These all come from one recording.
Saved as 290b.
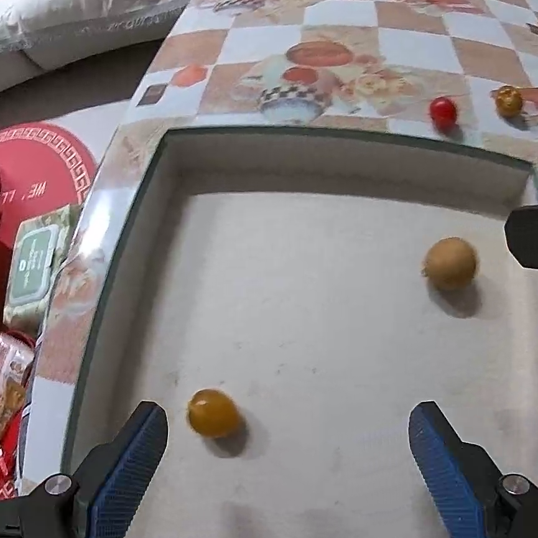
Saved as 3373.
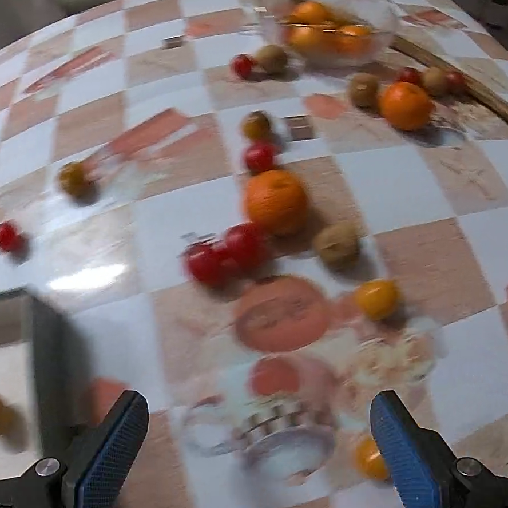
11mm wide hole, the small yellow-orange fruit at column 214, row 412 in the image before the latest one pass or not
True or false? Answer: false
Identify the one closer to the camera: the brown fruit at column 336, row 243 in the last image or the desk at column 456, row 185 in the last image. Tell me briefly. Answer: I'd say the brown fruit.
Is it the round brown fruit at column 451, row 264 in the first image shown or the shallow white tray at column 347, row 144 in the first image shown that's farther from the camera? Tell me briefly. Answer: the shallow white tray
